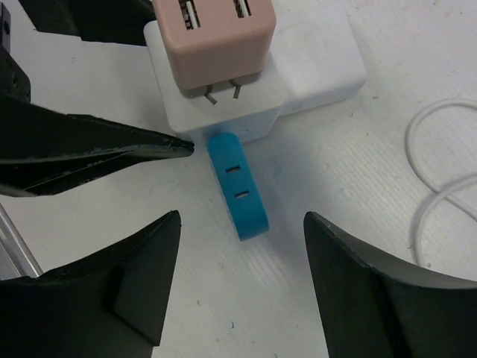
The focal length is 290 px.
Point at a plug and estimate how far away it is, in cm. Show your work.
Location: (218, 40)
Edges: (164, 44), (269, 44)
Apparent size = 269 − 164 = 105 px
True size ≈ 3.8 cm
Distance from the camera = focal length × true size ÷ apparent size = 290 × 3.8 ÷ 105 = 10.5 cm
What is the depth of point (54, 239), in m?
0.26
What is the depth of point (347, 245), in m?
0.10
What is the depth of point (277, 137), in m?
0.21
